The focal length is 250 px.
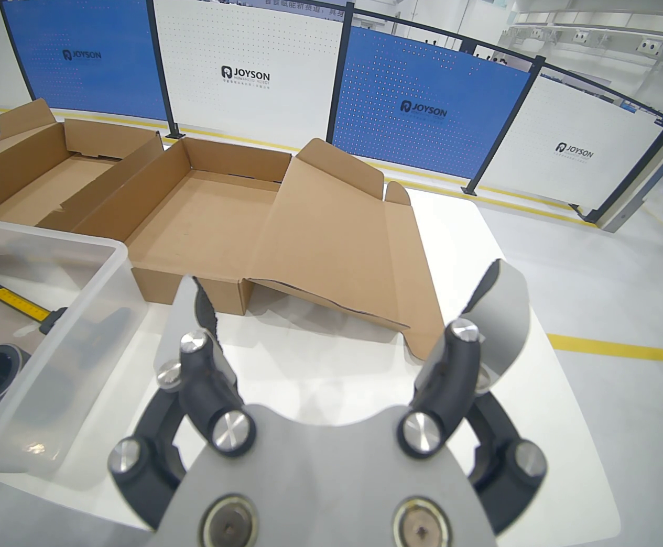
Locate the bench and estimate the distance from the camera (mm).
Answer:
(311, 359), 290 mm

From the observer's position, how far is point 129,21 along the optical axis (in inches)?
64.68

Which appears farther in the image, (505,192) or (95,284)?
(505,192)

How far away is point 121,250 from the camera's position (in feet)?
0.737

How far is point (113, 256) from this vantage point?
0.220 m

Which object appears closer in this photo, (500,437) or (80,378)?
(500,437)

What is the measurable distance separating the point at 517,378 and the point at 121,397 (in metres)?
0.444

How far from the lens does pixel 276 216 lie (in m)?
0.342

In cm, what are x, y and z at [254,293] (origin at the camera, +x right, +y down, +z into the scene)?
(-10.1, 2.7, 33.3)

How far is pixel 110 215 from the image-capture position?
12.64 inches

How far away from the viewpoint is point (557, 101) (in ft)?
5.803

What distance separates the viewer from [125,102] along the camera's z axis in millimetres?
2094

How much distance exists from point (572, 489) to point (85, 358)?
486 millimetres

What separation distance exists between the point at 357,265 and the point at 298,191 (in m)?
0.159

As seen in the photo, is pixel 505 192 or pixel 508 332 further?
pixel 505 192

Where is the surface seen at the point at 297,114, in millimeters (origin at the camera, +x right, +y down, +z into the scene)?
(-290, -1389, 2109)

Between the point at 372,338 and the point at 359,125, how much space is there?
90.24 inches

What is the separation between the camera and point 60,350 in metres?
0.171
